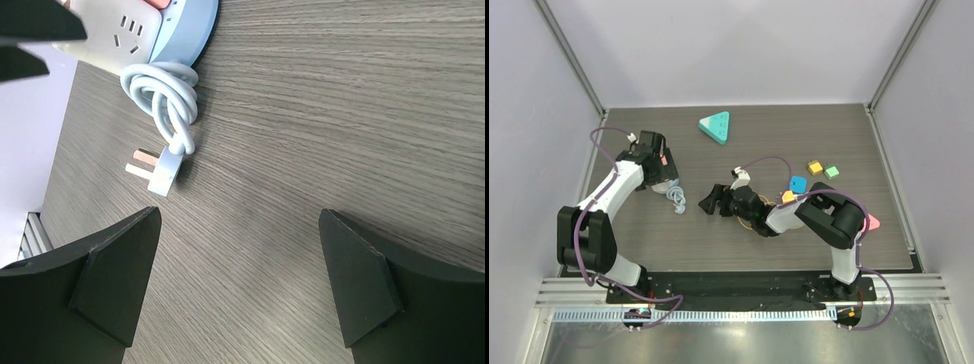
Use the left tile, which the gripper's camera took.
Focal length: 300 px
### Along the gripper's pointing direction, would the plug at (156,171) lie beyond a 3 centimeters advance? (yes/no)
Yes

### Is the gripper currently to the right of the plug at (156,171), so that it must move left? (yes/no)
Yes

